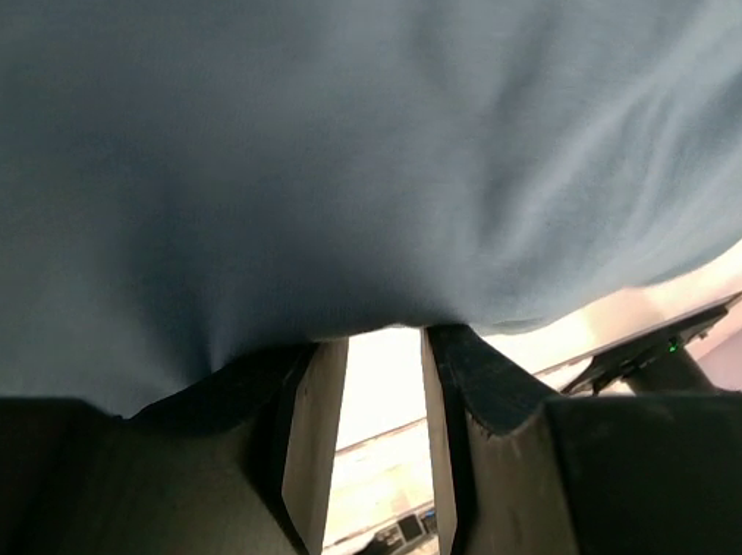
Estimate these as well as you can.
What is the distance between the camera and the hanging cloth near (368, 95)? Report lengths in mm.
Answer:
93
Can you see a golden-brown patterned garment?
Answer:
No
